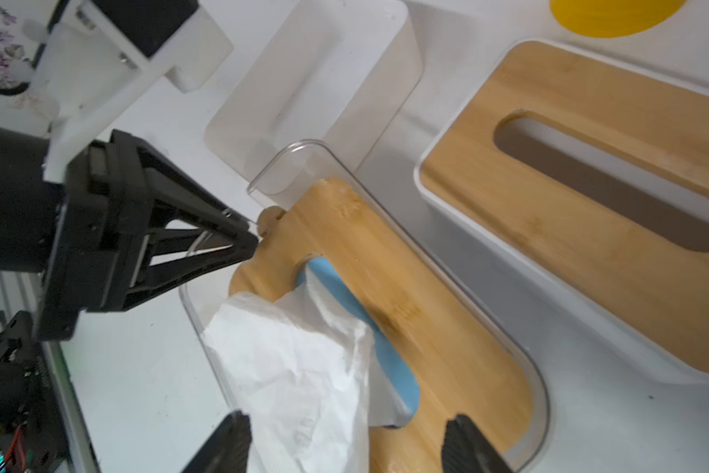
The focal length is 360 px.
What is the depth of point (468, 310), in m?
0.17
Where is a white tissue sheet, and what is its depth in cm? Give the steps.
Pixel: (294, 348)
Edges: (274, 434), (372, 337)
Size in pixels = sqrt((372 - 274)^2 + (434 - 337)^2) = 138 px
Real size ≈ 6.4 cm
Depth = focal length * real size / size in pixels = 360 * 6.4 / 138 = 16.7 cm
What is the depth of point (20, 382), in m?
0.38
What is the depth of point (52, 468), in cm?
34.5
